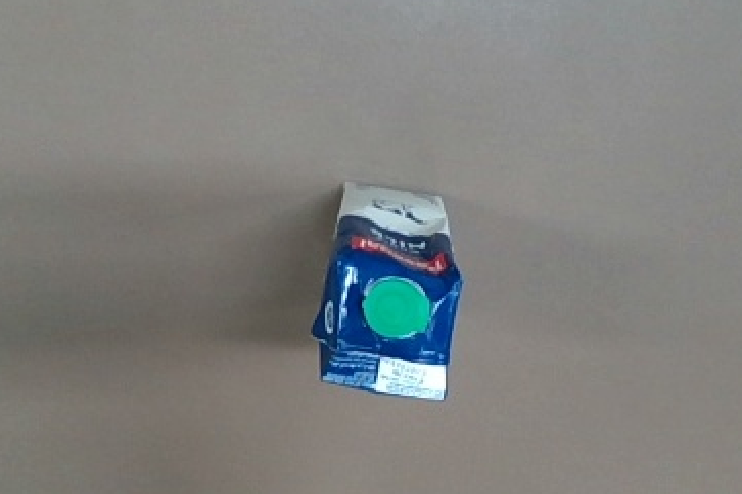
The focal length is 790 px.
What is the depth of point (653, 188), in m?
0.60
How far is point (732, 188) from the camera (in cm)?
59.8
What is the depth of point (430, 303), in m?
0.41
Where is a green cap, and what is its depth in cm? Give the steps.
Pixel: (397, 309)
Edge pixels: (362, 307), (430, 307)
Size in the image = 430 - 362 = 68 px
Physical size ~ 3.5 cm
Distance from the camera = focal length * physical size / size in the image = 790 * 3.5 / 68 = 40.7 cm
